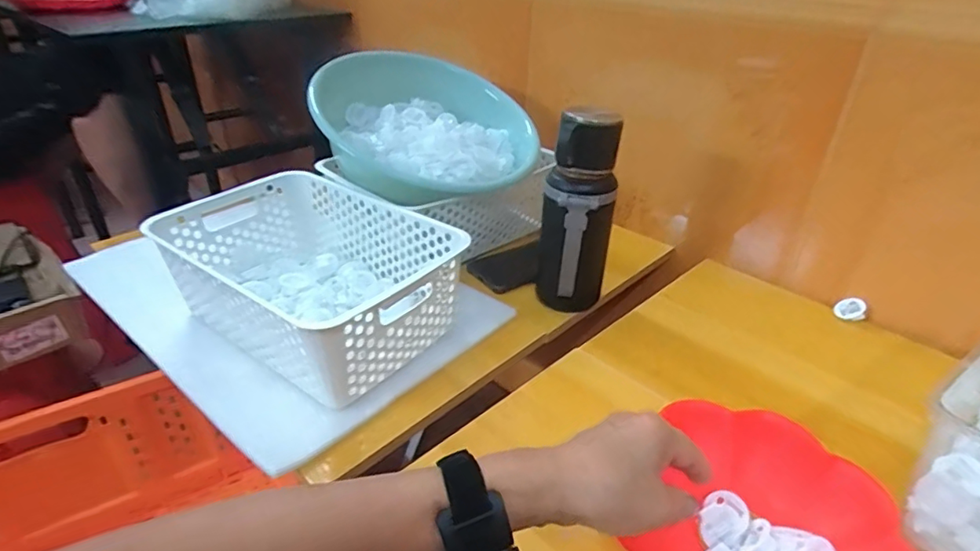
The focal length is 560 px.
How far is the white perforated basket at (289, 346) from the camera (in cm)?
61.5
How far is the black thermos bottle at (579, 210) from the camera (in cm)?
63.5
